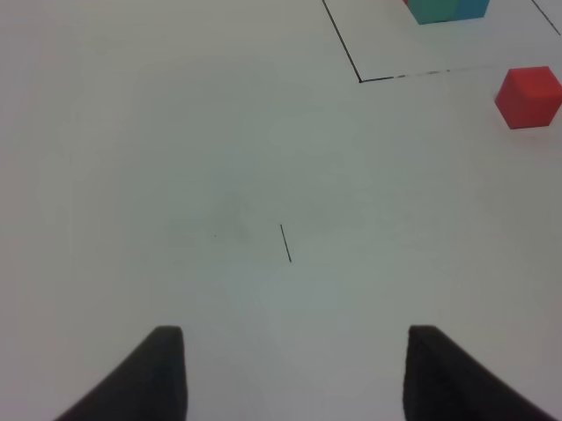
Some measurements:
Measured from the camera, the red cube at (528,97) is 47.6 cm away.
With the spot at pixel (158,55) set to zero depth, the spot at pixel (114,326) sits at -17.8 cm.
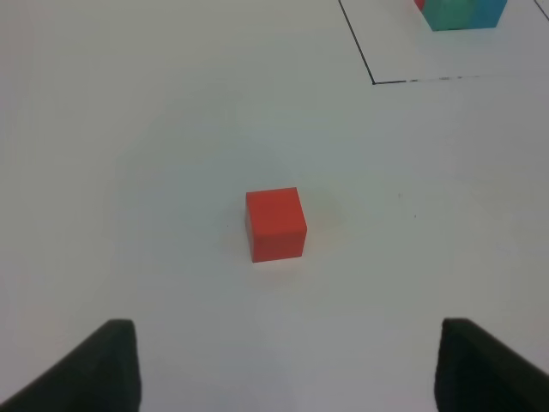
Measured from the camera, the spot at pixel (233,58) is 55.1 cm away.
